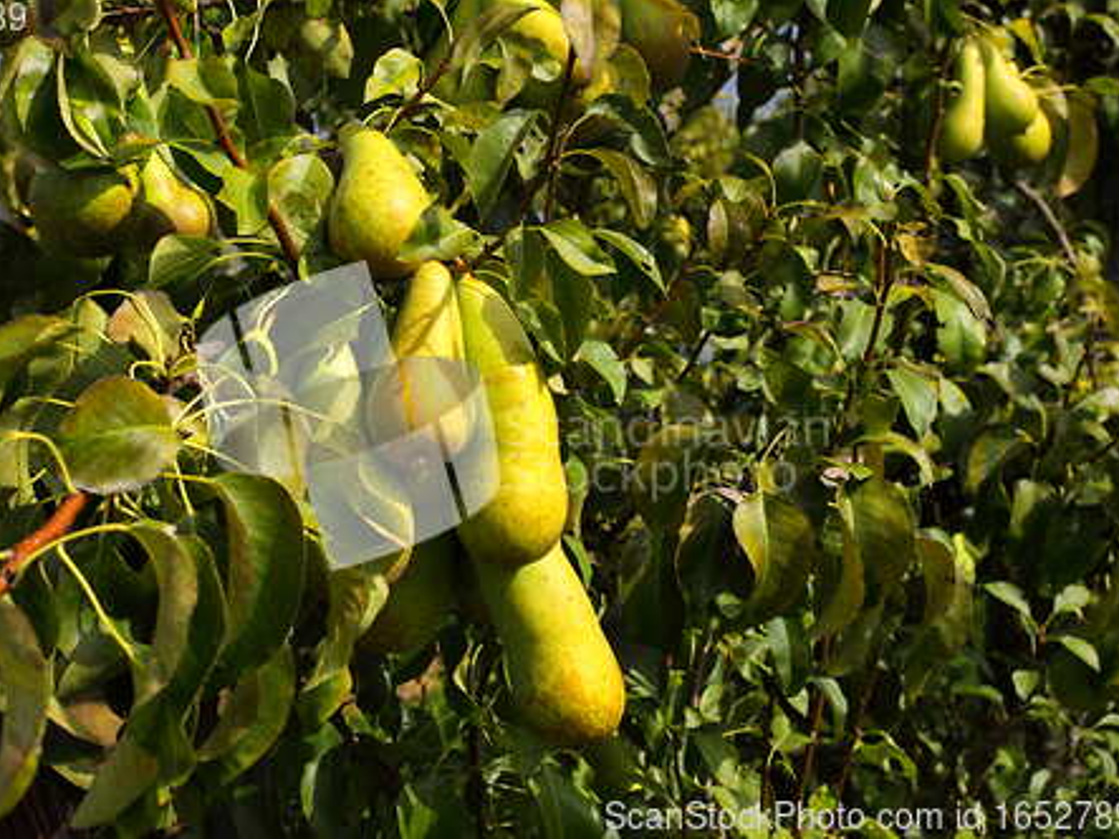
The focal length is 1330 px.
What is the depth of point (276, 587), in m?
0.544
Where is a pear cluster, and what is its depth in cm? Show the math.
Position in the image: (112, 208)
Edges: (26, 203), (213, 211)
Span in the image = √((213 − 26)² + (211 − 203)²) = 187 px
Actual span ≈ 9.9 cm
Distance from the camera = focal length × actual span ÷ span in the image = 1330 × 9.9 ÷ 187 = 70.4 cm
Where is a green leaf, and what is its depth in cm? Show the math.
Position in the image: (18, 711)
Edges: (3, 814), (16, 607)
Span in the image = √((16 − 3)² + (814 − 607)²) = 207 px
Actual span ≈ 7.1 cm
Distance from the camera = focal length × actual span ÷ span in the image = 1330 × 7.1 ÷ 207 = 45.6 cm
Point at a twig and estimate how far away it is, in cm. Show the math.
Position in the image: (536, 180)
Edges: (471, 271), (572, 54)
Span in the image = √((572 − 471)² + (271 − 54)²) = 239 px
Actual span ≈ 11.6 cm
Distance from the camera = focal length × actual span ÷ span in the image = 1330 × 11.6 ÷ 239 = 64.6 cm
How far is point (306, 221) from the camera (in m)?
0.656
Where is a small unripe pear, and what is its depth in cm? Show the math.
Position in the image: (375, 203)
Edges: (367, 127), (382, 276)
Span in the image = √((382 − 367)² + (276 − 127)²) = 150 px
Actual span ≈ 7.1 cm
Distance from the camera = focal length × actual span ÷ span in the image = 1330 × 7.1 ÷ 150 = 63.0 cm
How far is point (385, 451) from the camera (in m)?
0.627
